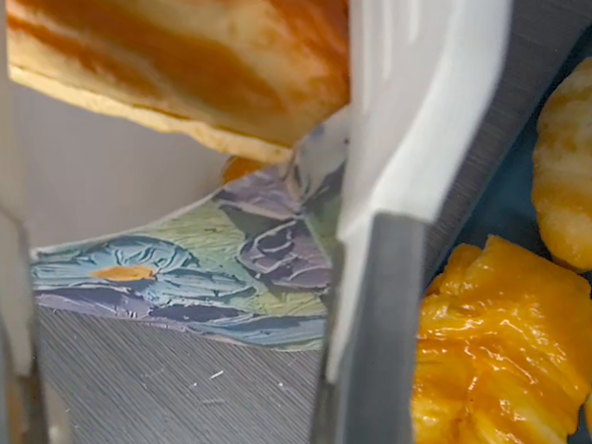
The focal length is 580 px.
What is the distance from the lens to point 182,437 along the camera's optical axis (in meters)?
0.366

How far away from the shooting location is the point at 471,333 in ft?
1.023

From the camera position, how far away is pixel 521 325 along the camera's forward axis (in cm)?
30.4

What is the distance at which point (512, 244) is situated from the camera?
0.322 m

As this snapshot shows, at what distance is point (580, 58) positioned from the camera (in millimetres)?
365

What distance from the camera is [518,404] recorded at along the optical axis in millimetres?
297

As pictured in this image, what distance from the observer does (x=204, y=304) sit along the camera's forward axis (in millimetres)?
194

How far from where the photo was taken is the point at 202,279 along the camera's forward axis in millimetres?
166

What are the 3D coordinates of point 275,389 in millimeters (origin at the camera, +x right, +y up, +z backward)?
(-16, -98, -362)

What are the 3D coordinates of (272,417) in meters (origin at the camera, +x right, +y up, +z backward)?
(-0.017, -0.114, -0.358)

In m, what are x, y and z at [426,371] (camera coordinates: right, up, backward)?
(0.062, -0.072, -0.311)

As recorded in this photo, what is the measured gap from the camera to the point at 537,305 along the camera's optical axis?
0.302 meters
